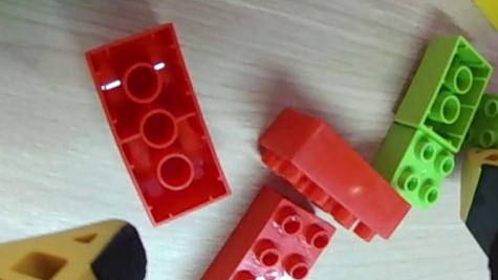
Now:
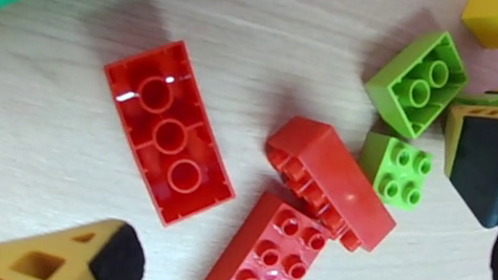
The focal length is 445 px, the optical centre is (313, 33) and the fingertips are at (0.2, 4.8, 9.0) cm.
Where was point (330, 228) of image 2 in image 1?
[339, 221]
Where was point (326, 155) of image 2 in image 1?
[322, 153]
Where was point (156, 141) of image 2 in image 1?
[144, 133]
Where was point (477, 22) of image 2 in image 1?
[490, 3]
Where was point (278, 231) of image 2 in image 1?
[278, 229]
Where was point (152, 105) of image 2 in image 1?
[139, 94]
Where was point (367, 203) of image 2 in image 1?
[377, 193]
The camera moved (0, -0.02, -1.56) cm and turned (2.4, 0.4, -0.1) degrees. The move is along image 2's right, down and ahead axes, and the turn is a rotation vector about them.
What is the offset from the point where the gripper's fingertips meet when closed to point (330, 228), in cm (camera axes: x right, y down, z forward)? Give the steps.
Match in image 1: (339, 221)
Lens distortion: too large to triangulate
Estimated depth: about 18.0 cm
Right of the camera: about 0.7 cm
Down from the camera: about 8.5 cm
From the fingertips = (right, down, depth) - fingertips = (0.7, 8.5, 18.0) - (0.2, 4.8, 9.0) = (0.5, 3.7, 9.0) cm
Would closing now pinch that exact spot? no
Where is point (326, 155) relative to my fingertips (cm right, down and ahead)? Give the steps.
Match in image 1: (322, 153)
Lens distortion: too large to triangulate
Estimated depth: about 17.2 cm
Right of the camera = (x - centre x) * depth / focal length = (326 - 313) * 17.2 / 445 = 0.5 cm
Down from the camera = (y - centre y) * depth / focal length = (155 - 33) * 17.2 / 445 = 4.7 cm
From the fingertips = (right, down, depth) - fingertips = (0.5, 4.7, 17.2) - (0.2, 4.8, 9.0) = (0.3, -0.1, 8.2) cm
Would closing now pinch that exact spot? no
